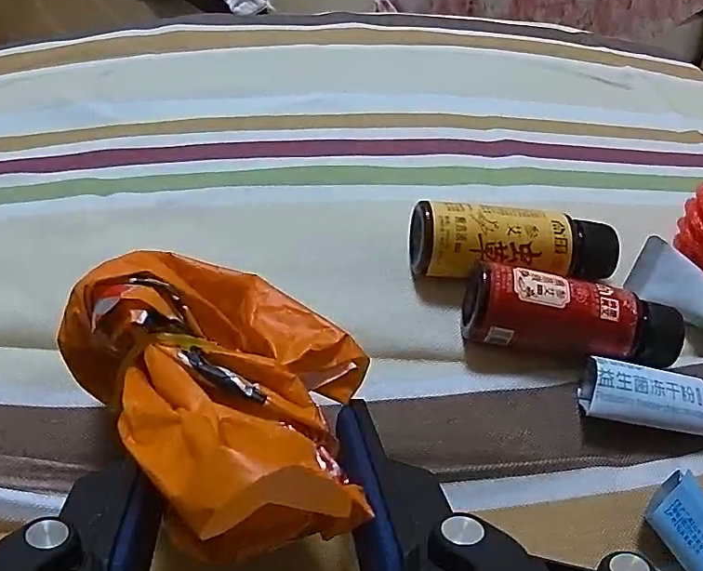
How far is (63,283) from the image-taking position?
16.7 centimetres

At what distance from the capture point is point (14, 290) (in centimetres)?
16.2

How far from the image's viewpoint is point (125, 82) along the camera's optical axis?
25.7cm

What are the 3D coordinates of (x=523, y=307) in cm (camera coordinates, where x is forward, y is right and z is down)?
(15.4, 4.8, 0.6)

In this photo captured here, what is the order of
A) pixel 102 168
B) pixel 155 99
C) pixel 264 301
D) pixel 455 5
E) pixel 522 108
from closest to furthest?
pixel 264 301 < pixel 102 168 < pixel 155 99 < pixel 522 108 < pixel 455 5

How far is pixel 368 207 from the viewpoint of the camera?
0.206m

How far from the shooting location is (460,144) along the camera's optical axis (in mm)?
240

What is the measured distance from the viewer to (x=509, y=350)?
0.168m

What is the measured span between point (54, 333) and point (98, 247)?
3.7 centimetres

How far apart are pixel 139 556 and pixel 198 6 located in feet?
1.885

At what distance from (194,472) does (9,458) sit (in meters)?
0.080

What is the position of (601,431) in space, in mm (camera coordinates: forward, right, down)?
(151, 74, 41)

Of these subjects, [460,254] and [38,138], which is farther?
[38,138]

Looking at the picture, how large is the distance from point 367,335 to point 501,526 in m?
0.067

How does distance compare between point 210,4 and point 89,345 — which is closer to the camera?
point 89,345

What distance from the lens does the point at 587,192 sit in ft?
0.746

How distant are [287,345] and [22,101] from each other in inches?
8.87

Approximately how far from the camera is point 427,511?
0.279 feet

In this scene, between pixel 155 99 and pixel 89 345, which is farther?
pixel 155 99

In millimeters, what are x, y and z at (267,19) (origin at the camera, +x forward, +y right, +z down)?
(318, -46, -162)

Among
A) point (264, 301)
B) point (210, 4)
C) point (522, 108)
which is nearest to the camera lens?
point (264, 301)

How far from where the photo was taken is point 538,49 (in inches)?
12.79

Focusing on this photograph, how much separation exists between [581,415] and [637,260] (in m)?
0.066
